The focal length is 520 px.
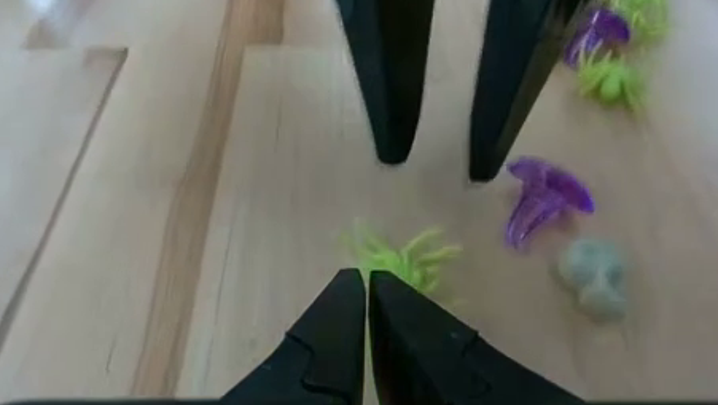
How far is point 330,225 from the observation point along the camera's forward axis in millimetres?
138

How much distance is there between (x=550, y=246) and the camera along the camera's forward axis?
0.136 meters

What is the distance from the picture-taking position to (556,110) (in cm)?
16.8

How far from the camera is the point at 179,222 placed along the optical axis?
0.137 metres

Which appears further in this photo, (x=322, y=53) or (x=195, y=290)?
(x=322, y=53)

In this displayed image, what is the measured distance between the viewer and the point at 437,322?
8.0cm

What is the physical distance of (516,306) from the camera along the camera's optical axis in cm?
12.5

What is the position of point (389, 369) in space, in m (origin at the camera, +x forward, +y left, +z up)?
(0.086, -0.005, -0.028)

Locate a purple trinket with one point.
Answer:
(545, 200)

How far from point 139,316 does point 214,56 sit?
0.102 m

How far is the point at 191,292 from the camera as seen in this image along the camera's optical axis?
0.124 m

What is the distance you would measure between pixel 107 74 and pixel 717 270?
19.3cm

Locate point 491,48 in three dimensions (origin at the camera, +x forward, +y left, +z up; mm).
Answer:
(113, -28, 33)

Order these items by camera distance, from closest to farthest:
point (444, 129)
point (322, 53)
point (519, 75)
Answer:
point (519, 75)
point (444, 129)
point (322, 53)

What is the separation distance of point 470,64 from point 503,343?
10.2 centimetres

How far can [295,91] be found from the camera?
0.172 metres

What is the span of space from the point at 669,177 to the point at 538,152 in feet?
0.117

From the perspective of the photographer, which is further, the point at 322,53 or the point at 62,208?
the point at 322,53
